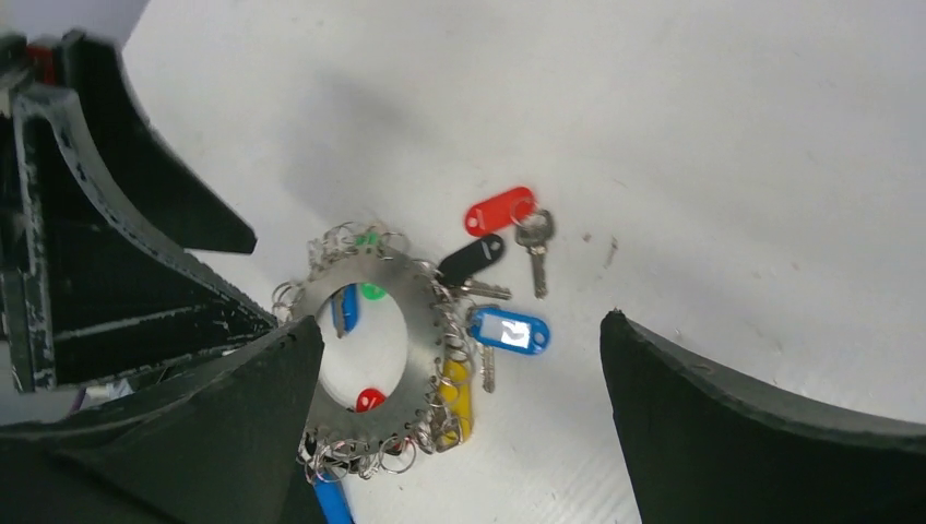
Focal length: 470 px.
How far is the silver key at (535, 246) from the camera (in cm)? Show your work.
Real span ≈ 5.1 cm
Edge pixels: (535, 211), (535, 296)
Apparent span = 296 - 211 = 85 px
Distance = focal length × real span / apparent span = 470 × 5.1 / 85 = 28.2 cm
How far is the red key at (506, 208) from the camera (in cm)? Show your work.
Real span ≈ 4.7 cm
Edge pixels: (466, 225), (533, 197)
Apparent span = √((533 - 466)² + (225 - 197)²) = 73 px
Distance = focal length × real span / apparent span = 470 × 4.7 / 73 = 30.3 cm
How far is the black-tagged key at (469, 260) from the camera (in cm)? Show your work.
Real span ≈ 4.9 cm
Edge pixels: (438, 281), (502, 239)
Apparent span = √((502 - 438)² + (281 - 239)²) = 77 px
Distance = focal length × real span / apparent span = 470 × 4.9 / 77 = 29.9 cm
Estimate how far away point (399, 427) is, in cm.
29.3
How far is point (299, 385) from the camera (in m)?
0.128
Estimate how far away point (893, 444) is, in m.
0.048
